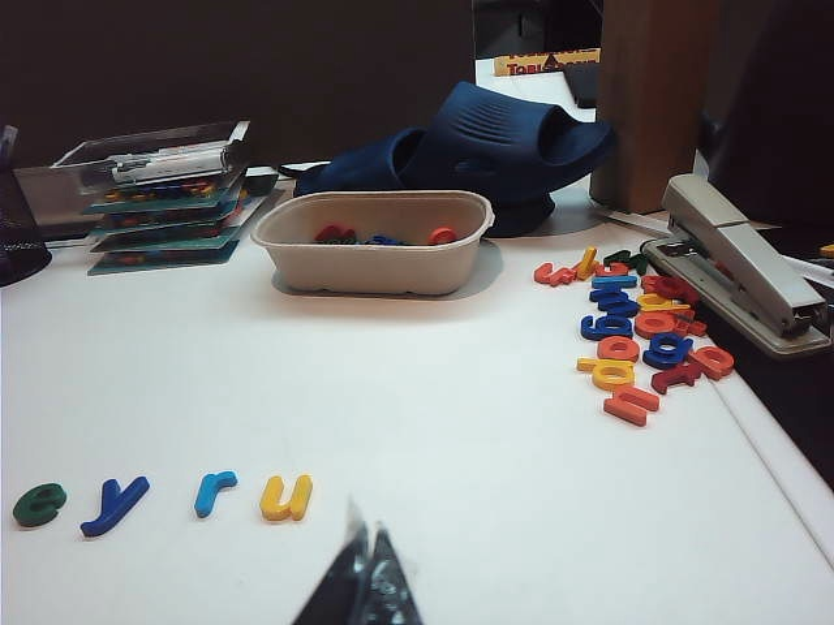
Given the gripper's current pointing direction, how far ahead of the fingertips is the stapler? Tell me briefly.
Around 30.5 cm to go.
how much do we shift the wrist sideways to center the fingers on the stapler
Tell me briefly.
From here, 19.7 cm to the right.
